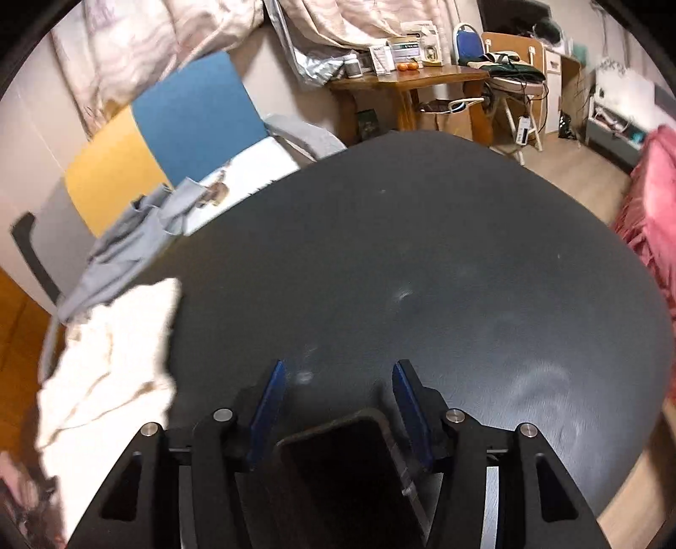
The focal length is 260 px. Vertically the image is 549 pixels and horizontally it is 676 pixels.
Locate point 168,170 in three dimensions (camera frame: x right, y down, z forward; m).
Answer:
(-0.574, -0.423, 0.672)

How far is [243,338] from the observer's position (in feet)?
0.746

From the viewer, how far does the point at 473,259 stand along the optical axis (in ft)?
0.669

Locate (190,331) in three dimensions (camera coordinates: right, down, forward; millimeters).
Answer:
(-163, 41, 255)

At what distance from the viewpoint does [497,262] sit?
0.195 metres

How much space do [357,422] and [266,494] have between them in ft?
0.285

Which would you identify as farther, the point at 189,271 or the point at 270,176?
the point at 270,176

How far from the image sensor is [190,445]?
6.5 cm

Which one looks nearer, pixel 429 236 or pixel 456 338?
pixel 456 338

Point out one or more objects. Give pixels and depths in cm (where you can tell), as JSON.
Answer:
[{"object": "bare table", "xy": [423, 253], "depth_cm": 22.4}, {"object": "dark phone-like slab", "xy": [338, 464], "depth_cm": 14.1}, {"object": "sweater", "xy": [110, 359]}]

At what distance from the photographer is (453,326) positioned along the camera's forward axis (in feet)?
0.580

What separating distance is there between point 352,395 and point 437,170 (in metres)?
0.292

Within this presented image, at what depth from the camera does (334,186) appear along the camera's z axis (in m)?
0.331

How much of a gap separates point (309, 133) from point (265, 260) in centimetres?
40.9

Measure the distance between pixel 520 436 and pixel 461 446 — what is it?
2.5 centimetres

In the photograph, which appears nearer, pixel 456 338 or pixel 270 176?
pixel 456 338

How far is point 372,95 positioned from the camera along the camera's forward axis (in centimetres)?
95.7

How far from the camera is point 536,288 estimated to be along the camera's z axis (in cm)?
17.0
